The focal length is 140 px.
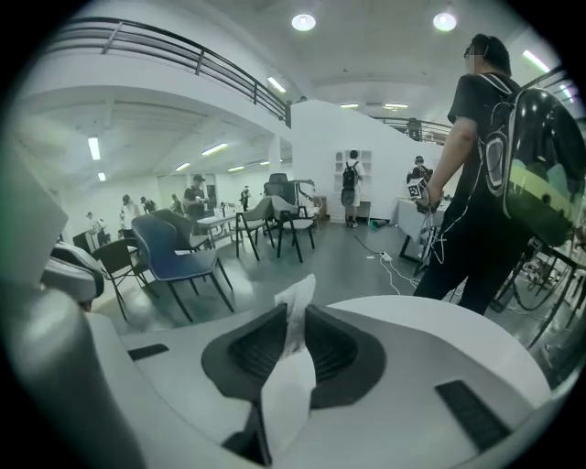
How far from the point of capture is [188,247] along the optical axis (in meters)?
1.14

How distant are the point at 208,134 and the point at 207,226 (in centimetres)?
286.6

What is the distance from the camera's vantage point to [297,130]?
3796 mm

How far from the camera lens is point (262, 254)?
6.590 ft

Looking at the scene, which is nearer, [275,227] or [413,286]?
[413,286]

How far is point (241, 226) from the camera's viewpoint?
175.8 centimetres

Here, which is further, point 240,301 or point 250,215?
point 250,215

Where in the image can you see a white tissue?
[289,389]

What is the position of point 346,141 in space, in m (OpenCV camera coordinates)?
(1.431, -2.645, 3.281)

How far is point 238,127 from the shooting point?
294.3 centimetres

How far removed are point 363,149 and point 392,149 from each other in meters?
0.81

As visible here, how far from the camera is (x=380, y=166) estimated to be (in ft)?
10.38

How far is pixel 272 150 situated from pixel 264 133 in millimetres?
514

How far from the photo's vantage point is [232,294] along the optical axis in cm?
119.9

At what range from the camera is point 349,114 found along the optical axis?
3.01 meters

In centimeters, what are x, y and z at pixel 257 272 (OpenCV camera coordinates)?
(-43.6, 42.1, 155.5)

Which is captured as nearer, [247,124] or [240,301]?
[240,301]

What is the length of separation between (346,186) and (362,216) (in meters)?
1.35
